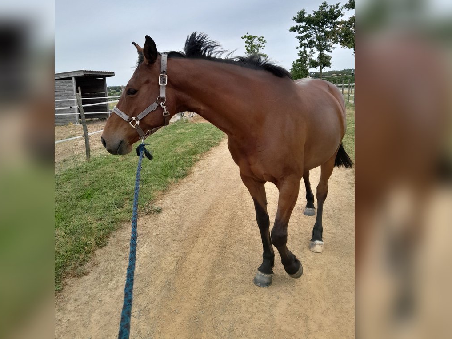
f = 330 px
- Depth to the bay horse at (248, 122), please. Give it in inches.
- I'd estimate 93.3 inches.
